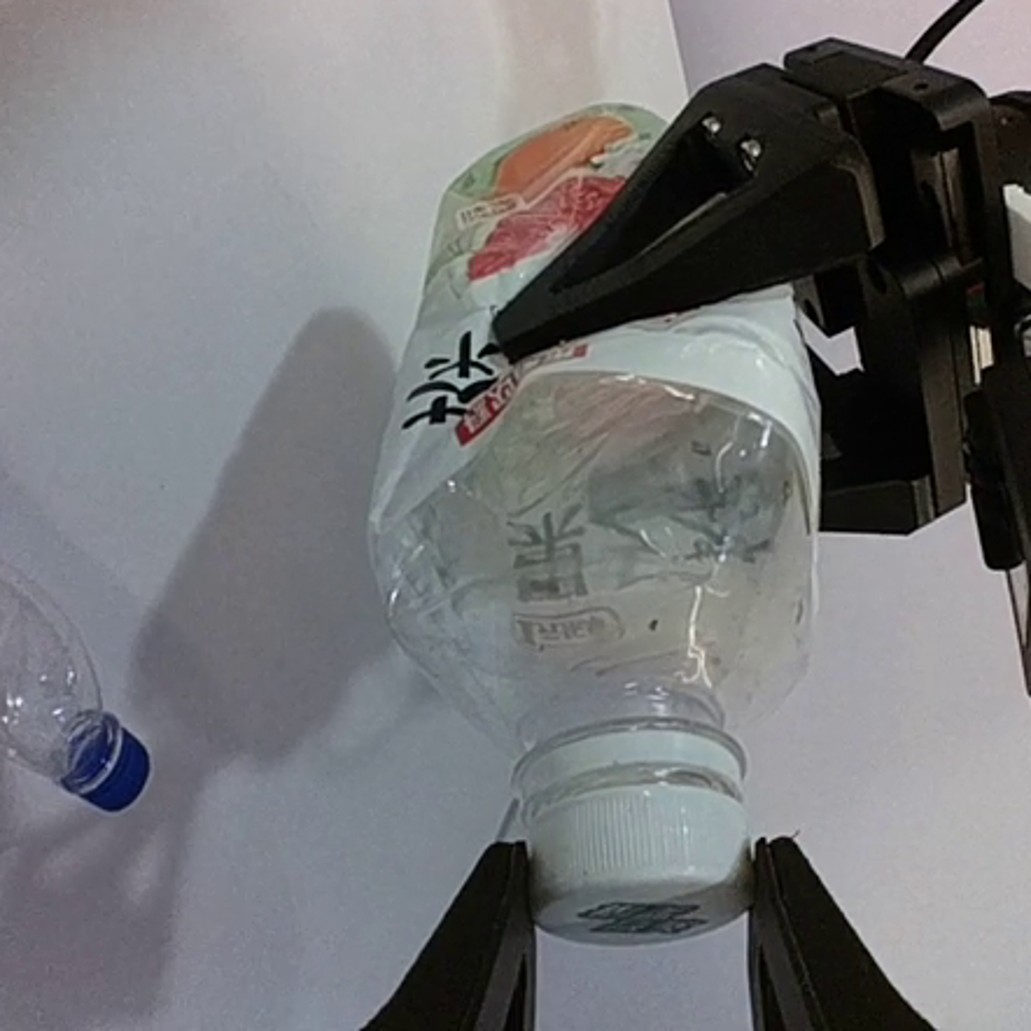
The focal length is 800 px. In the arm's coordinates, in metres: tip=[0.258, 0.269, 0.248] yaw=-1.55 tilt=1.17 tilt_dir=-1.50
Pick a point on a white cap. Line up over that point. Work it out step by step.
White cap: pixel (637, 845)
Spot straight below the gripper: (638, 879)
Gap right in the picture: about -0.004 m
Gap up in the picture: about 0.011 m
Picture right, in the arm's axes = (cos(yaw), sin(yaw)) = (cos(-1.55), sin(-1.55)) = (0.021, -1.000)
Picture up, in the arm's axes = (-sin(yaw), cos(yaw)) = (1.000, 0.021)
Move = gap right * picture right + gap up * picture up = -0.004 * (0.021, -1.000) + 0.011 * (1.000, 0.021) = (0.011, 0.004) m
Goal = tip + move = (0.258, 0.269) + (0.011, 0.004) = (0.269, 0.273) m
Length of the move = sqrt(0.011^2 + 0.004^2) = 0.012 m
Lined up to begin with (within 0.02 m)? 0.012 < 0.02, so yes
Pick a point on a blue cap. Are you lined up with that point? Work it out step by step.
Blue cap: pixel (124, 780)
Spot straight below the gripper: (638, 879)
Gap right in the picture: about 0.022 m (measured parallel to the ground, though from here the point appears left of the landing spot)
Gap up in the picture: about -0.094 m (measured parallel to the ground, though from here the point appears above the landing spot)
Picture right, in the arm's axes = (cos(yaw), sin(yaw)) = (cos(-1.55), sin(-1.55)) = (0.021, -1.000)
Picture up, in the arm's axes = (-sin(yaw), cos(yaw)) = (1.000, 0.021)
Move = gap right * picture right + gap up * picture up = 0.022 * (0.021, -1.000) + (-0.094) * (1.000, 0.021) = (-0.094, -0.024) m
Goal = tip + move = (0.258, 0.269) + (-0.094, -0.024) = (0.164, 0.245) m
Length of the move = sqrt((-0.094)^2 + (-0.024)^2) = 0.097 m
Lined up (within 0.02 m)? 0.097 >= 0.02, so no
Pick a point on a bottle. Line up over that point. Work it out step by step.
Bottle: pixel (595, 507)
Spot straight below the gripper: (638, 879)
Gap right in the picture: about 0.031 m (measured parallel to the ground, though from here the point appears left of the landing spot)
Gap up in the picture: about 0.036 m
Picture right, in the arm's axes = (cos(yaw), sin(yaw)) = (cos(-1.55), sin(-1.55)) = (0.021, -1.000)
Picture up, in the arm's axes = (-sin(yaw), cos(yaw)) = (1.000, 0.021)
Move = gap right * picture right + gap up * picture up = 0.031 * (0.021, -1.000) + 0.036 * (1.000, 0.021) = (0.037, -0.030) m
Goal = tip + move = (0.258, 0.269) + (0.037, -0.030) = (0.295, 0.239) m
Length of the move = sqrt(0.037^2 + (-0.030)^2) = 0.048 m
Lined up to begin with (within 0.02 m)? 0.048 >= 0.02, so no
